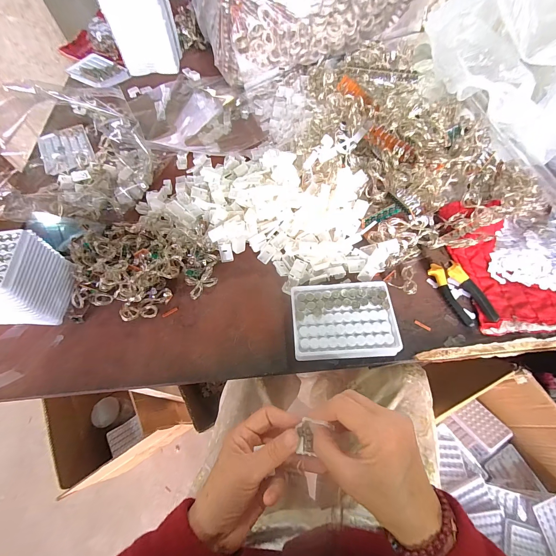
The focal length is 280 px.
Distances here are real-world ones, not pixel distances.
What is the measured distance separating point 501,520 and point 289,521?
46.4 centimetres

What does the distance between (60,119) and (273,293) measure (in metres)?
0.665

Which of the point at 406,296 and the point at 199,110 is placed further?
the point at 199,110

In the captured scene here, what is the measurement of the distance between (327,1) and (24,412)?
4.891 feet

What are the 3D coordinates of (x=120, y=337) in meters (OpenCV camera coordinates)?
(-0.219, 0.082, 0.383)

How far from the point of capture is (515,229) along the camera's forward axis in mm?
429

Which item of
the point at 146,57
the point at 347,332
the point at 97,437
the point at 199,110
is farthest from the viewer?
the point at 97,437

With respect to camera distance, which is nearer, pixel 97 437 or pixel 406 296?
pixel 406 296

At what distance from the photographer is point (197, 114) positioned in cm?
61.7

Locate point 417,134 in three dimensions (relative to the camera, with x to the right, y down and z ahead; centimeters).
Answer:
(19.4, -20.0, 38.5)

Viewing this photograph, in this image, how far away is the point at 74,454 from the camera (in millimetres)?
816

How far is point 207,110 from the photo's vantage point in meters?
0.619

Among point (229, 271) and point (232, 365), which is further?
point (229, 271)

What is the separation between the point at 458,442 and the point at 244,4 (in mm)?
953

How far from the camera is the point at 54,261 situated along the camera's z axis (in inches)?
15.38

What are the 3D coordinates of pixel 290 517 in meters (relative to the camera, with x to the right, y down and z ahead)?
(0.018, 0.328, 0.378)

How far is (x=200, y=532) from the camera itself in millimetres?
234

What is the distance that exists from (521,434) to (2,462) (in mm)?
1559

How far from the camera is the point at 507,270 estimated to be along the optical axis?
1.328ft

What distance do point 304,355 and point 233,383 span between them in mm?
190

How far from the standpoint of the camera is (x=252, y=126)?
601 mm

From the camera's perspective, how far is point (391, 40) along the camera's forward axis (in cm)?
58.2

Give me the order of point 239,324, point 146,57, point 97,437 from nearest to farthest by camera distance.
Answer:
1. point 239,324
2. point 146,57
3. point 97,437
